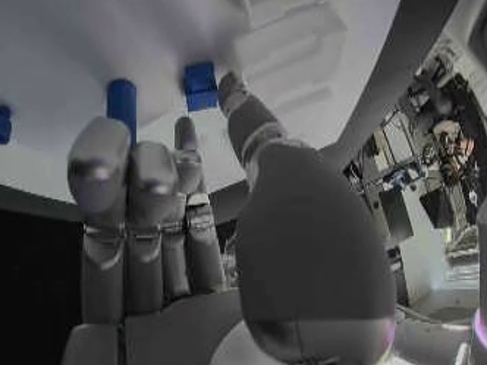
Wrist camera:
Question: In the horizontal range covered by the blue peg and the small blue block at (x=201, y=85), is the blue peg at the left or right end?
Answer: Left.

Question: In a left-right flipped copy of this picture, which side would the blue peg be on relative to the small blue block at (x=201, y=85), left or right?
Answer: Right.

